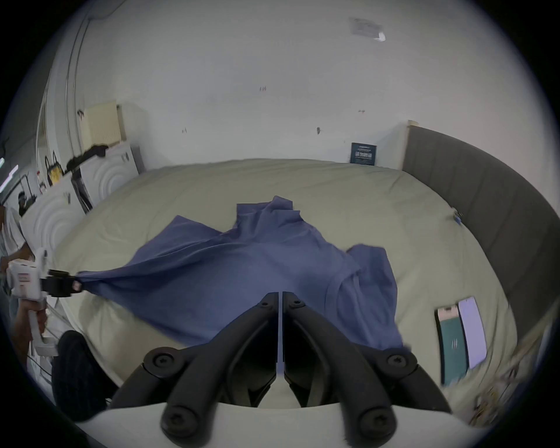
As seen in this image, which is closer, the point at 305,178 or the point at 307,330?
the point at 307,330

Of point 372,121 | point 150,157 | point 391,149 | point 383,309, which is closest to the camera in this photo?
point 383,309

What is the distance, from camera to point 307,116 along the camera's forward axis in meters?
0.873

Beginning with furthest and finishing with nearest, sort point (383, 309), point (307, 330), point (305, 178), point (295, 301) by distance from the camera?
point (305, 178)
point (383, 309)
point (295, 301)
point (307, 330)

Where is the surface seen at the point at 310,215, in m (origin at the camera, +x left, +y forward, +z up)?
(-0.086, 0.461, 0.024)

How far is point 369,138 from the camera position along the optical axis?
2.870ft

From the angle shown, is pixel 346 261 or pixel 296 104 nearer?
pixel 346 261

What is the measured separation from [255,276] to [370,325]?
224mm

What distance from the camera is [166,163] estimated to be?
117.2 cm

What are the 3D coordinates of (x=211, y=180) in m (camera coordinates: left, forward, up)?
(0.323, 0.724, 0.209)

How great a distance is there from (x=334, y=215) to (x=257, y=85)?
3.086ft

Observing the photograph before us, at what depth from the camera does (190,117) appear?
3.057 feet

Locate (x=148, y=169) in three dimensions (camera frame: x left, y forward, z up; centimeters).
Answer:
(129.5, 123.0, 53.7)

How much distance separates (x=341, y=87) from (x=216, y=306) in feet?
3.841

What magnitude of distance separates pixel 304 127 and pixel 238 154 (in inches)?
19.24

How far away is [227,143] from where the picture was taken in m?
1.035

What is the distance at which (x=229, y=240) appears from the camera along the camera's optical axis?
38.2 centimetres

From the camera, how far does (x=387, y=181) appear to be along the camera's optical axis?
644 millimetres

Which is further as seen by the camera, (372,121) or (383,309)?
(372,121)

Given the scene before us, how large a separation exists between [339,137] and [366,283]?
3.109 feet

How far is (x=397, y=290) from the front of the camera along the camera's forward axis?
0.258 metres

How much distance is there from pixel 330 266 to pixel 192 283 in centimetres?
27.8

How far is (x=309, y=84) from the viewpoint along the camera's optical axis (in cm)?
74.5
